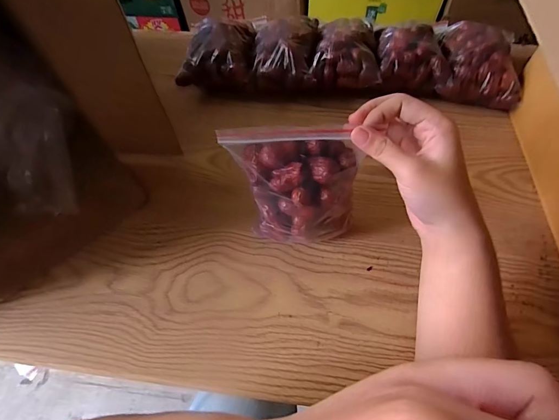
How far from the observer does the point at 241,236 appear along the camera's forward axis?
1.317 feet

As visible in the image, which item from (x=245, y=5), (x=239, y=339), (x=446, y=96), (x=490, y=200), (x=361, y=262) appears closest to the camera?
(x=239, y=339)

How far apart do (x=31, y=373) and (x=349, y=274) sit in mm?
1153

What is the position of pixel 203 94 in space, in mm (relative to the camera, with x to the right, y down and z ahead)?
(-127, -192, 536)

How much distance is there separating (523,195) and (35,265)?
606 millimetres

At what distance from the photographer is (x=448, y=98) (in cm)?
48.9

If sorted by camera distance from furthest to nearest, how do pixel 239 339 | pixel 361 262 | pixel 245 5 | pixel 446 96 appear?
pixel 245 5, pixel 446 96, pixel 361 262, pixel 239 339

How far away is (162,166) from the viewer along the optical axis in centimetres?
44.8

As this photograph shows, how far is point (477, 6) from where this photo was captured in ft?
2.92

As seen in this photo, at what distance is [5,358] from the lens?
0.34 meters

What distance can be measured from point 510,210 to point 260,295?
1.072 ft

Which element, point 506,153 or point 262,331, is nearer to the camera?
point 262,331

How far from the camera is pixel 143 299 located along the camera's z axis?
362 mm

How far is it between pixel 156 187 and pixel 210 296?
6.65 inches

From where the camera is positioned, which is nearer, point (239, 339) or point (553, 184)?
point (239, 339)

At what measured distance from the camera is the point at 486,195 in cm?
42.1

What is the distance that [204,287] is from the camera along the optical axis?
36.6cm

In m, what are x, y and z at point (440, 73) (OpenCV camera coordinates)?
(0.233, -0.197, 0.465)

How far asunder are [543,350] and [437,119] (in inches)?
10.64

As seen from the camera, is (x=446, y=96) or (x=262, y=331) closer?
(x=262, y=331)

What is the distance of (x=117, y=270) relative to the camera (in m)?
0.38

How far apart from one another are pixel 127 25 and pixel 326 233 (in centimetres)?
28.0

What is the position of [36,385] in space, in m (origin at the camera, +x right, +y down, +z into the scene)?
(-0.747, 0.541, 1.003)
